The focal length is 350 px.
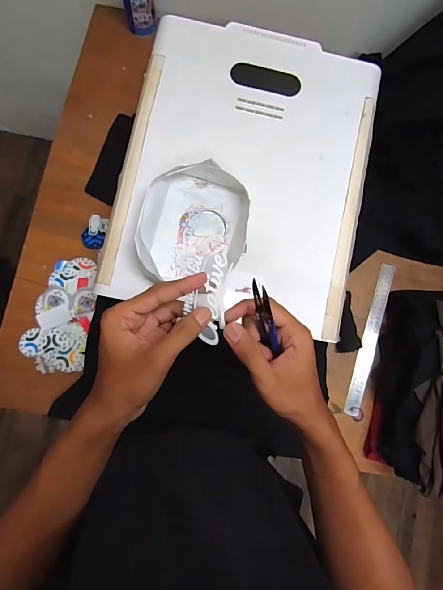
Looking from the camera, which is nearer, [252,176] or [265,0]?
[252,176]

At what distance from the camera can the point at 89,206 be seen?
721 mm

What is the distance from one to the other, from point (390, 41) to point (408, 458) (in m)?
0.86

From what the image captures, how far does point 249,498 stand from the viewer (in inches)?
14.14

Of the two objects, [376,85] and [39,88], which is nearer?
[376,85]

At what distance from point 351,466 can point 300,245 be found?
347 millimetres

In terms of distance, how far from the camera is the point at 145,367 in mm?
298

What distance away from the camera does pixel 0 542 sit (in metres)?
0.30

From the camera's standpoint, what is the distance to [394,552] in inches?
13.81

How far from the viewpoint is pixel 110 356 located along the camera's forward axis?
11.90 inches

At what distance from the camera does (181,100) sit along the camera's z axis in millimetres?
582

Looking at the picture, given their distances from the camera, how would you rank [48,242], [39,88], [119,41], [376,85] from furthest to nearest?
[39,88], [119,41], [48,242], [376,85]

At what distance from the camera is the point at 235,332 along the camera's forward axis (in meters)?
0.31

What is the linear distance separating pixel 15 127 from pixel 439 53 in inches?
66.11

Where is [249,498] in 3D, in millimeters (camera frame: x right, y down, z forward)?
(28, 210, 358)

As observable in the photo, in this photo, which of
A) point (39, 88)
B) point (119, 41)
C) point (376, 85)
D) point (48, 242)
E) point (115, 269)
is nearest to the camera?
point (115, 269)

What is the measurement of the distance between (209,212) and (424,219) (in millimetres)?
417

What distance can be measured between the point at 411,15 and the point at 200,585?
100.1 centimetres

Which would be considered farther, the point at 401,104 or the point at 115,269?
the point at 401,104

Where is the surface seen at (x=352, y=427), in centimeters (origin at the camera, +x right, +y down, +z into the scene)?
(26.7, 27.1, 70.5)

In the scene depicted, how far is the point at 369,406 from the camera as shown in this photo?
70.6cm

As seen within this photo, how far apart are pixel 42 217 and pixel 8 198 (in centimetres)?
109.8

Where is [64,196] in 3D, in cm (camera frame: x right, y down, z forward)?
(-32.4, -20.2, 71.3)
